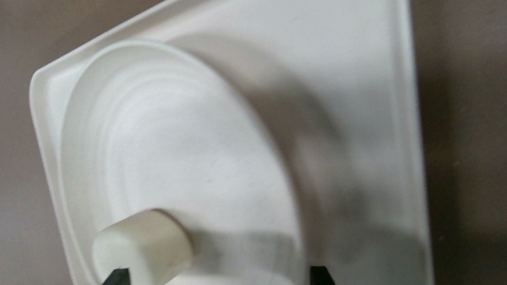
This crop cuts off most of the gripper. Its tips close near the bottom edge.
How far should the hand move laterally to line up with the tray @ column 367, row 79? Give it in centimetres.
5.9 centimetres right

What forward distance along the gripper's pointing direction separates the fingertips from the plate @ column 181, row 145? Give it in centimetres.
3.9 centimetres

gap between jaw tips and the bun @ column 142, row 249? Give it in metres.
0.047 metres

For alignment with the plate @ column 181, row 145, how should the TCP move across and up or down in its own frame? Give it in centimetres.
2.5 centimetres left and 6.2 centimetres up

